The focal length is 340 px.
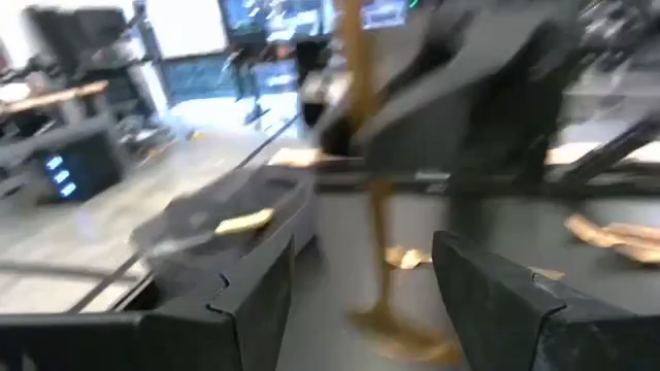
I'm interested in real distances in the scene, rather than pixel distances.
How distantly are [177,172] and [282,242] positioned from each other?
3394 mm

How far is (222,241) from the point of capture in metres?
0.351

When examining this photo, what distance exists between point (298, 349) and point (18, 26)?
4321mm

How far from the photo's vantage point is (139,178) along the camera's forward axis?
10.313ft

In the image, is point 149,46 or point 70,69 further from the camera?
point 149,46

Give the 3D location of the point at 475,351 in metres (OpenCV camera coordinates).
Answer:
(0.035, 0.040, 0.081)

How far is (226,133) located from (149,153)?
35.79 inches

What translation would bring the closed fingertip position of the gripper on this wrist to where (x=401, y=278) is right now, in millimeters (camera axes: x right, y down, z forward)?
(63, 77, 246)

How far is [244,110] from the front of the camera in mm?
4519

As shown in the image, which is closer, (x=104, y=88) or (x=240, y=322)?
(x=240, y=322)

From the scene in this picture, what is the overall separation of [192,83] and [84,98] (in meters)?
1.576

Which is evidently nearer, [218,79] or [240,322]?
[240,322]

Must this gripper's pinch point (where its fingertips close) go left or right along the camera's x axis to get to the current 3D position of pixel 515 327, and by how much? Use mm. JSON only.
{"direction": "right", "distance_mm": 26}

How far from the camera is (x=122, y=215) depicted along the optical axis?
2498mm

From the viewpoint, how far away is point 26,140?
8.844 ft

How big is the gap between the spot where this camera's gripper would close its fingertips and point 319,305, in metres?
0.250

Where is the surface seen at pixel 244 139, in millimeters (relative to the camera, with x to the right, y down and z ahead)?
(-1006, -559, 3801)

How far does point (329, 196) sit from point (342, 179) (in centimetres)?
4.4

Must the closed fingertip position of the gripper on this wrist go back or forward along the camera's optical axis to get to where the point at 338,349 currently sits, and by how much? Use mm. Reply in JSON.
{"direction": "forward", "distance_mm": 179}

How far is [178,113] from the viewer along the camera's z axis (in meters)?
4.562

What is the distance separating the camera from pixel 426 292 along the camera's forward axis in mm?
334

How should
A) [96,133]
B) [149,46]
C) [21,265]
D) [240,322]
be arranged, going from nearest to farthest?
[240,322]
[21,265]
[96,133]
[149,46]

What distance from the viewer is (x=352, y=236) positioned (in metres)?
0.438

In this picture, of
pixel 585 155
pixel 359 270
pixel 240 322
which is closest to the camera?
pixel 240 322

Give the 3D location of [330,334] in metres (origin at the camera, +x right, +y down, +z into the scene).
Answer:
(-0.003, 0.133, 0.305)

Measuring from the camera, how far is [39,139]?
2733 mm

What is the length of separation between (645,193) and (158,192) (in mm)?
3034
